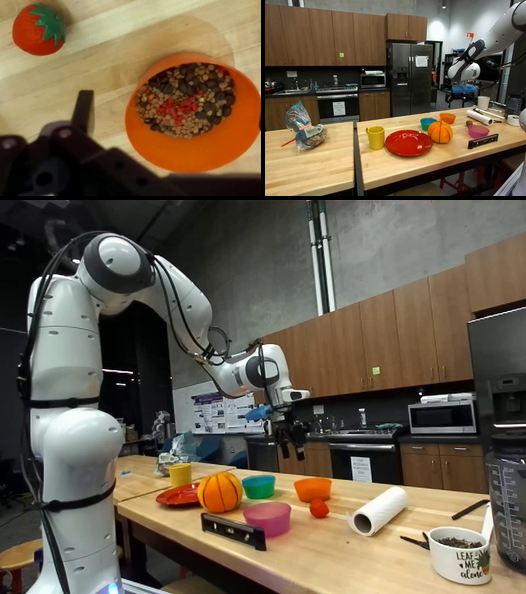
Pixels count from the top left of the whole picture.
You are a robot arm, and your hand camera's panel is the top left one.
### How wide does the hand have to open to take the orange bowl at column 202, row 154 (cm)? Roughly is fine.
11 centimeters or so.

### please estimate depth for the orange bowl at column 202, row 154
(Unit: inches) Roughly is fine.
About 12 inches.

